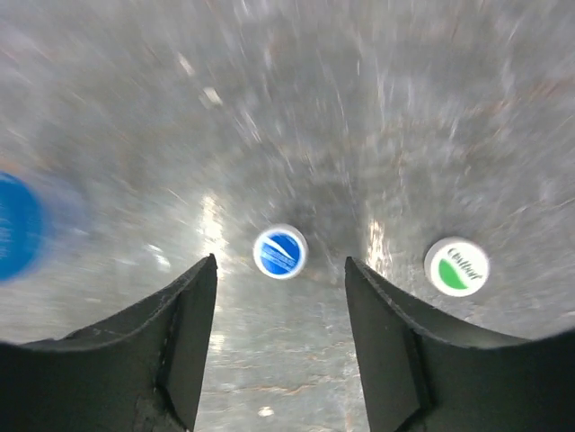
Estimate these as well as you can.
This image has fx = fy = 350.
[request] Let me know the depth of the blue-and-white cap @ (280, 252). In m, please.
[reply] 0.202 metres
[request] Could you estimate how far point (311, 348) is from the camera? In m, please.
[reply] 0.221 metres
[request] What is the distance between point (311, 348) and point (126, 196), measured point to point? In m, please.
[reply] 0.153 metres
[request] Could you estimate how far the green-and-white cap @ (456, 265) is from the camera? In m, please.
[reply] 0.195 metres
[request] How far into the scene is point (140, 418), counting from the camera? In m, please.
[reply] 0.071 metres
